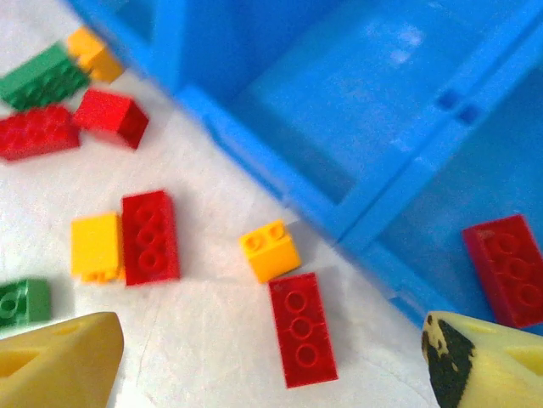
Q: How long is the red brick near (304,331) at its longest point (cm)? Just the number.
A: 6.4
Q: Please work out how wide the red brick near (304,331) is. Measure in cm. Just the number.
A: 3.1
Q: How far back from the lens is the small yellow brick near (270,251) (cm)? Just the number.
A: 21.4
Q: From where this photo was taken, how far away is the red brick near (304,331) (cm)? Just the number.
A: 20.5
